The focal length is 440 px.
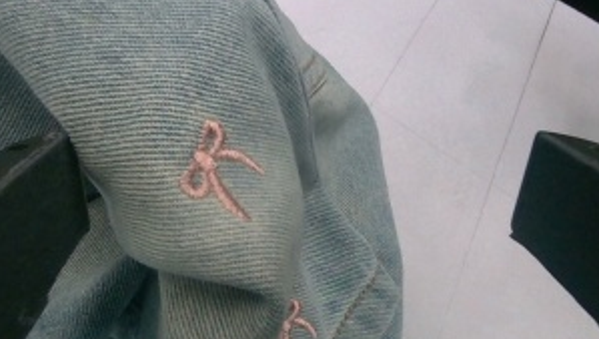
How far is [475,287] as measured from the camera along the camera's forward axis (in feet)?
0.800

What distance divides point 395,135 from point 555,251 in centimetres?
20.2

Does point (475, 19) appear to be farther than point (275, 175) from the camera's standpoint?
Yes

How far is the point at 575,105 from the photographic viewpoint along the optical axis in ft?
1.164

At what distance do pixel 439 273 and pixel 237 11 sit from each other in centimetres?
19.6

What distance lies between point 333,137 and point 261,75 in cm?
8.1

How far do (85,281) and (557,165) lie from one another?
121 mm

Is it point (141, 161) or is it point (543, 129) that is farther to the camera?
point (543, 129)

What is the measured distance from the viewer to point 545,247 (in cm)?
8.6

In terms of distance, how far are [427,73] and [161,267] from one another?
283mm

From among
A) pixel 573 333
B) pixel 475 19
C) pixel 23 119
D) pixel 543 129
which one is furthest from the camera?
pixel 475 19

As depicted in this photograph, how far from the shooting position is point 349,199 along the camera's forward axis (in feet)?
0.549

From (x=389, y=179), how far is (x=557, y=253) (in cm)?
18.0

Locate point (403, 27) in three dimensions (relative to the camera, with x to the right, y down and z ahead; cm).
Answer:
(7.9, -10.8, 34.2)

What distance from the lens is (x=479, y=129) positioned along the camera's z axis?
0.309 meters

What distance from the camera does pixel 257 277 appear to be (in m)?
0.078

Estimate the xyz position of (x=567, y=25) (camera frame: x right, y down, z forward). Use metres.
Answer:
(0.240, -0.129, 0.408)

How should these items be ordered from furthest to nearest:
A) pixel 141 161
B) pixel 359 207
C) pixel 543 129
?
1. pixel 543 129
2. pixel 359 207
3. pixel 141 161

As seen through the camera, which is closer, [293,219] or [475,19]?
[293,219]

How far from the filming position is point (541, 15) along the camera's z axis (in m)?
0.404

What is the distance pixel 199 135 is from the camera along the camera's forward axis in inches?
3.20

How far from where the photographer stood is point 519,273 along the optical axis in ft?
0.848

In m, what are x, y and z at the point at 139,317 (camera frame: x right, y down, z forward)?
(-0.053, 0.049, 0.139)
